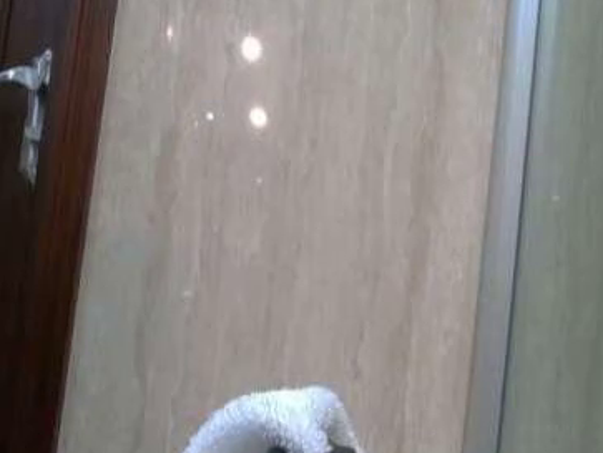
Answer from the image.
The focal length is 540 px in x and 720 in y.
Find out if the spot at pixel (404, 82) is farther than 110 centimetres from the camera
No
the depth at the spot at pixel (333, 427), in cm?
20.5 centimetres
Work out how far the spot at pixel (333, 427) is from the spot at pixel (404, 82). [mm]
601 millimetres
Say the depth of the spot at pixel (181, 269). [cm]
69.9 centimetres
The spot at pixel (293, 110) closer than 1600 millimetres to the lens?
Yes
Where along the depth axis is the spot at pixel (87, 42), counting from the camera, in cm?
71.0 centimetres
